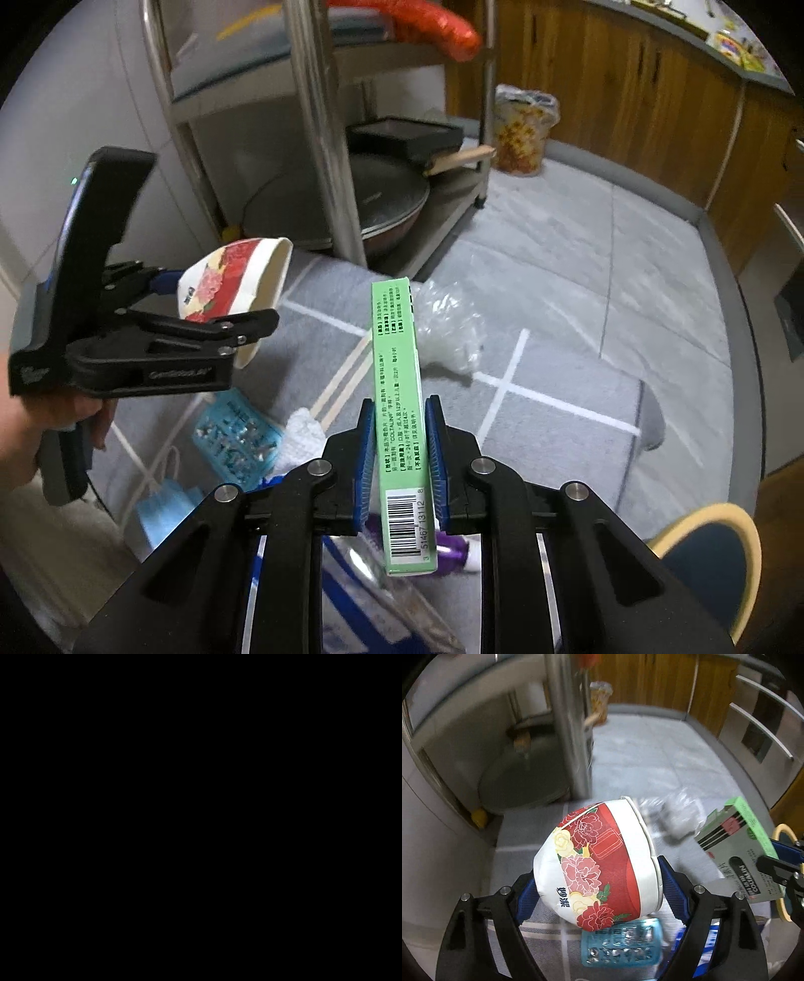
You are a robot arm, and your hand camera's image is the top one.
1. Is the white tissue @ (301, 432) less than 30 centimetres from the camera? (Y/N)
Y
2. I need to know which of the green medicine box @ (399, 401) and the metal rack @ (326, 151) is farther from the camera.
the metal rack
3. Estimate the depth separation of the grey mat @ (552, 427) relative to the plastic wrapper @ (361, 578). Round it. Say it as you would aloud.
ten centimetres
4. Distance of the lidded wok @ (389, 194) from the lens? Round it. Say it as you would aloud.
forty-five centimetres
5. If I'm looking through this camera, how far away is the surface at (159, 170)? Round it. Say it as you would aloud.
thirty-eight centimetres
